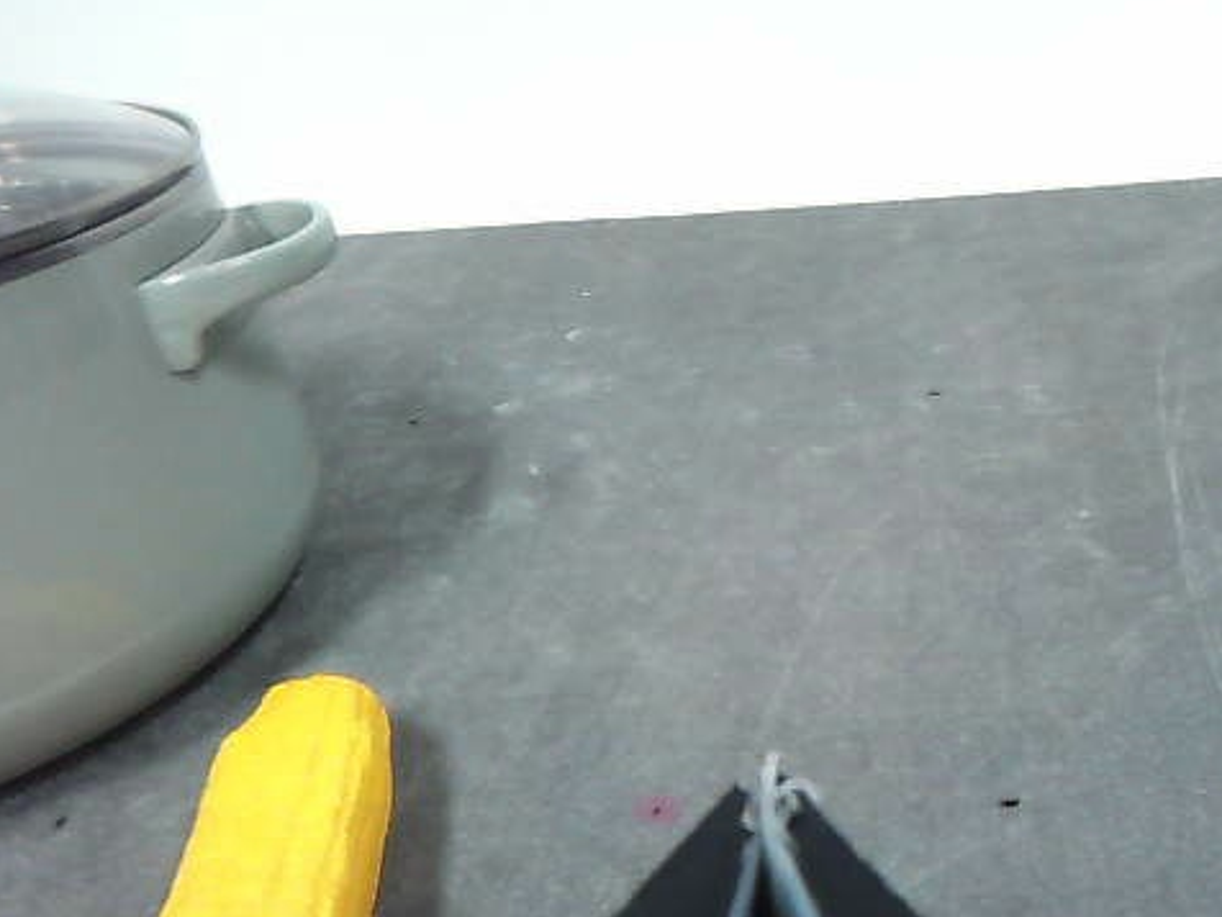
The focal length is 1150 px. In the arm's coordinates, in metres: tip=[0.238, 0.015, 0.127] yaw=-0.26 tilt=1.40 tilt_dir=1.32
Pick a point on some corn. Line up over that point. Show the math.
Corn: at (270, 861)
Where the gripper would land: below the image
Offset right in the image: about -0.107 m
Offset up in the image: about 0.084 m
Image right, in the arm's axes = (cos(yaw), sin(yaw)) = (cos(-0.26), sin(-0.26)) = (0.966, -0.257)
Image up, in the arm's axes = (-sin(yaw), cos(yaw)) = (0.257, 0.966)
Move = offset right * image right + offset up * image up = -0.107 * (0.966, -0.257) + 0.084 * (0.257, 0.966) = (-0.082, 0.109) m
Goal = tip + move = (0.238, 0.015) + (-0.082, 0.109) = (0.156, 0.124) m
Distance to move = sqrt((-0.082)^2 + 0.109^2) = 0.136 m
Already lined up (within 0.02 m)? 0.136 >= 0.02, so no
